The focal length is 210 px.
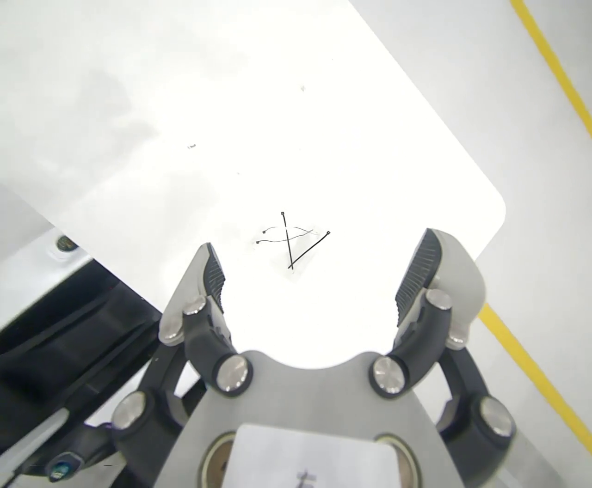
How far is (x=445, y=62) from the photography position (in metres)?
0.822

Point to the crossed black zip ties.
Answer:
[287,240]

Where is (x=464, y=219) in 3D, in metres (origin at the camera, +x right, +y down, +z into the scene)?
(0.309, -0.019, 0.423)

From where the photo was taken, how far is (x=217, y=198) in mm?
334

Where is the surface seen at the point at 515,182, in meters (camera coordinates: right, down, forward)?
(0.895, -0.202, 0.916)

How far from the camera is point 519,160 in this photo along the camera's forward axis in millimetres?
913

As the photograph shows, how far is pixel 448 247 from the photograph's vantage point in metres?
0.091

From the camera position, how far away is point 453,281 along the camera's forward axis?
8.3 cm

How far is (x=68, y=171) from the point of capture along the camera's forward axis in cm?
29.4

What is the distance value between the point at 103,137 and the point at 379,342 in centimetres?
56.3

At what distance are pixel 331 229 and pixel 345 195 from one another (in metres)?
0.068

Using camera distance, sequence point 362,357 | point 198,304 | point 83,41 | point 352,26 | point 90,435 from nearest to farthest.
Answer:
point 362,357 < point 198,304 < point 83,41 < point 352,26 < point 90,435

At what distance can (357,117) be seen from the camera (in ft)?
1.248

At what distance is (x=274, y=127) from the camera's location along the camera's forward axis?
35.2 cm

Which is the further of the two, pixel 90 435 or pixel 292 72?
pixel 90 435

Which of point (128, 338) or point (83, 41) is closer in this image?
point (83, 41)

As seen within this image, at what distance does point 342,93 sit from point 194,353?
43.0 cm

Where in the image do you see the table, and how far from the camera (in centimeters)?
(139, 93), 31.3 centimeters

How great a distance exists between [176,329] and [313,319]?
316 millimetres
